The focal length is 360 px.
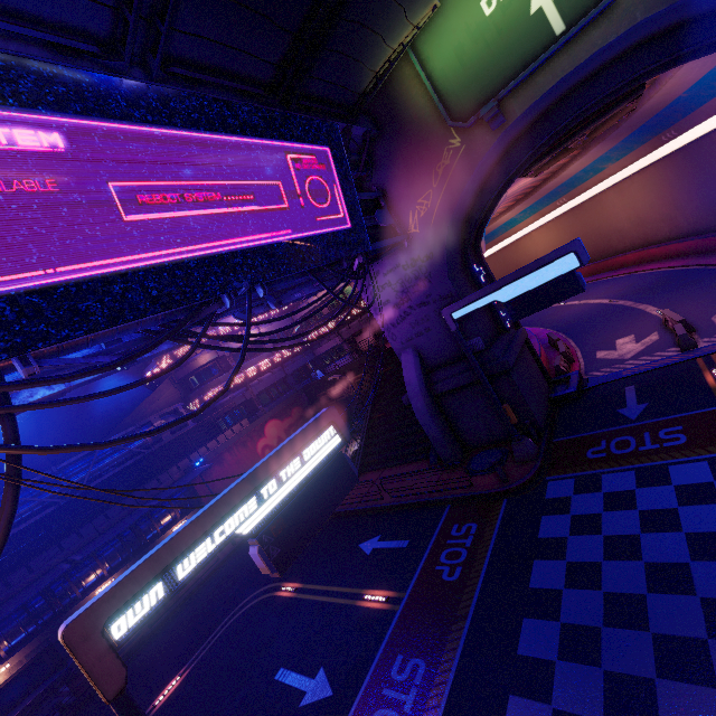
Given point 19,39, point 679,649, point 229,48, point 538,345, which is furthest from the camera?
point 538,345

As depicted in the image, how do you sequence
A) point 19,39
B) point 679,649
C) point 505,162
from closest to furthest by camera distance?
point 19,39 → point 679,649 → point 505,162

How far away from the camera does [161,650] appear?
17.7 metres

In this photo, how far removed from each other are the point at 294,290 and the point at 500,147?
1021 cm

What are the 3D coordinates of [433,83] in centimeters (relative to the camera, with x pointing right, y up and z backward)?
(277, 1008, -1313)

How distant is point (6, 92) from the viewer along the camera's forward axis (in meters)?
5.49

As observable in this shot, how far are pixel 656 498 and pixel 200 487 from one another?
27544mm

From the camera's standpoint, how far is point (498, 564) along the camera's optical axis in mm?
11258

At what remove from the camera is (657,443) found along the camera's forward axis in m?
12.2

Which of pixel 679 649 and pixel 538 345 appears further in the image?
pixel 538 345

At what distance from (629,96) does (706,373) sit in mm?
11873

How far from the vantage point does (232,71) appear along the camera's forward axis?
353 inches

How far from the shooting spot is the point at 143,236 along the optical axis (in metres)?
6.95

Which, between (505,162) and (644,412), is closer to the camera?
(644,412)

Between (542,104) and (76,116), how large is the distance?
1436cm

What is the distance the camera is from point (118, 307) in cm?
650

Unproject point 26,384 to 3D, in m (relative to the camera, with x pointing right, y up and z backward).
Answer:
(-5.20, -0.41, -5.61)

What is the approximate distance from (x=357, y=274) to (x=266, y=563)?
11294mm

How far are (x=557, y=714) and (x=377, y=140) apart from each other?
61.9ft

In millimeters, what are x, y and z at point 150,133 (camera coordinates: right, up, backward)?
(-4178, 4516, -7207)

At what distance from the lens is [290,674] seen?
38.8 ft

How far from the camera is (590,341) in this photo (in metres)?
23.5

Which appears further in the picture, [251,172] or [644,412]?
[644,412]
